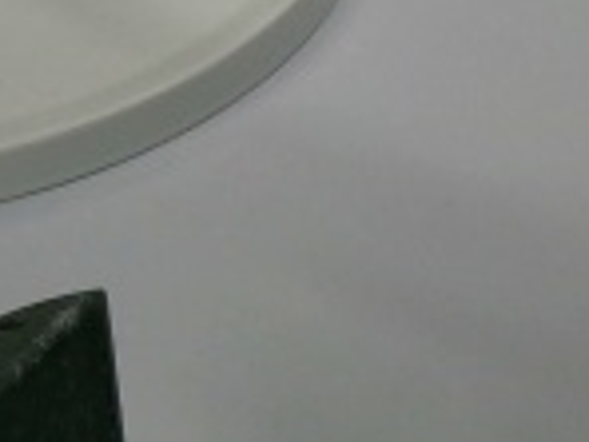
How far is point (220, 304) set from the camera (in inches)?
6.19

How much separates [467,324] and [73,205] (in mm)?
83

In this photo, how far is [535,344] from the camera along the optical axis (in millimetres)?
141

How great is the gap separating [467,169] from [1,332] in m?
0.110

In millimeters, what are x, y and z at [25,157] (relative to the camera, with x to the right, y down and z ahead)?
(-51, -12, 180)

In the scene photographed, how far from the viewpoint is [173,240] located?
16.9cm

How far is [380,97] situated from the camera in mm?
189

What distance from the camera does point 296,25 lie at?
0.202 m

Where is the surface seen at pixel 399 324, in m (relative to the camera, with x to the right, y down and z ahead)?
(0.019, 0.018, 0.148)

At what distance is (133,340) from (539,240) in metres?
0.075

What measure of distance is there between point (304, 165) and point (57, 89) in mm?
54

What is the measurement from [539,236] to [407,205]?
0.086ft

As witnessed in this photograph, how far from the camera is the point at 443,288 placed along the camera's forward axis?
0.152m

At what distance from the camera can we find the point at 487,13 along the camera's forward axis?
0.206m

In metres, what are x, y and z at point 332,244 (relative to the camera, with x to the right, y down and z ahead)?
(0.008, 0.005, 0.163)

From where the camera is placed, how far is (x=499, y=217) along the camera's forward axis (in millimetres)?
162

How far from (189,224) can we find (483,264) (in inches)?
2.24

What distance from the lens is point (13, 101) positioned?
19.0 cm
